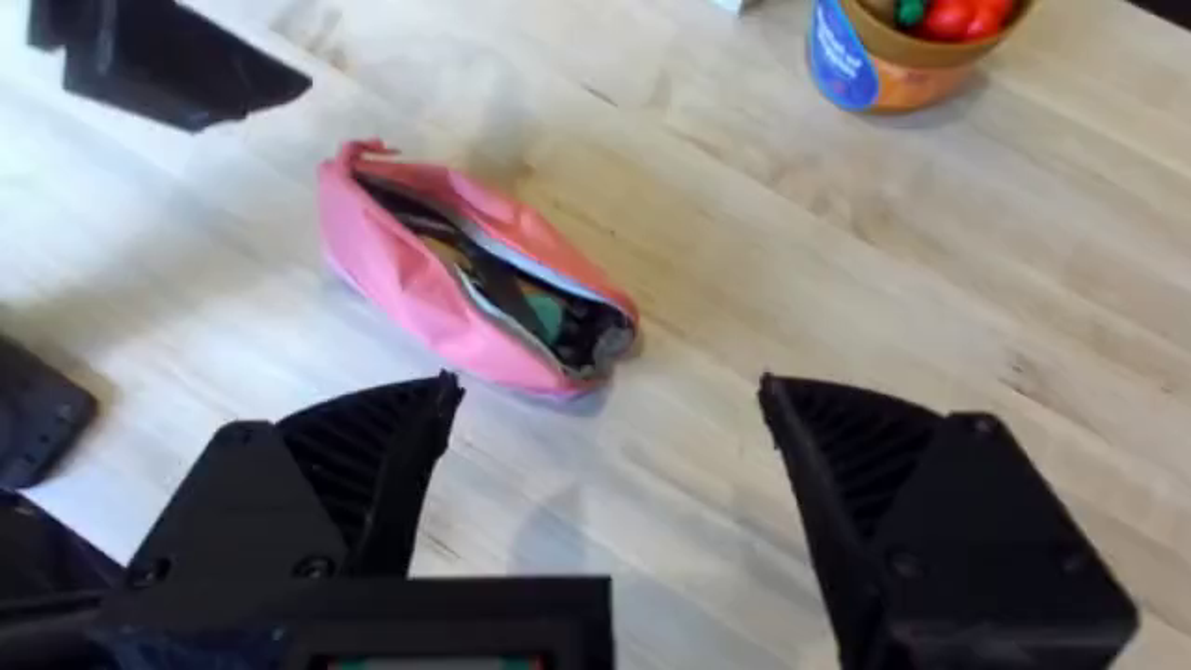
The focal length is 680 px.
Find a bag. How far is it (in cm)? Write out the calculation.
Position in the image: (443, 250)
Endpoints: (328, 160), (608, 376)
Apparent span = √((608 - 328)² + (376 - 160)²) = 354 px
Physical span ≈ 22.1 cm
Depth = focal length × physical span / apparent span = 680 × 22.1 / 354 = 42.5 cm
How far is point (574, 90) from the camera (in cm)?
53.3
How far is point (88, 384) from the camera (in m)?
0.461
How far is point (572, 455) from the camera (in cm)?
45.7
